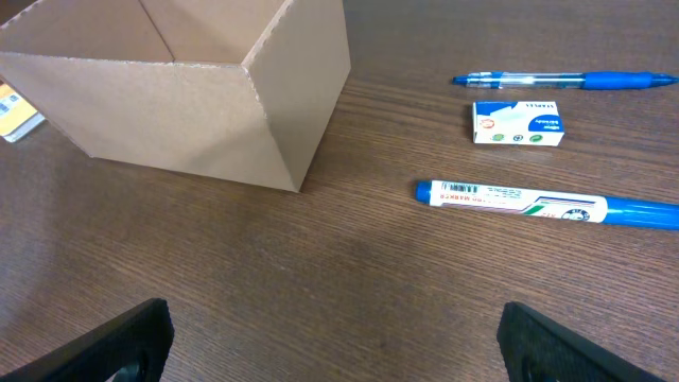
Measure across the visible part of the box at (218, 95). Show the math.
Real span ≈ 21.3 cm
Endpoints: (23, 95), (337, 95)
Apparent span = 337 − 23 = 314 px
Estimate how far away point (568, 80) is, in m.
0.25
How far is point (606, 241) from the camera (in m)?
0.19
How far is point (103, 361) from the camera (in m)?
0.07
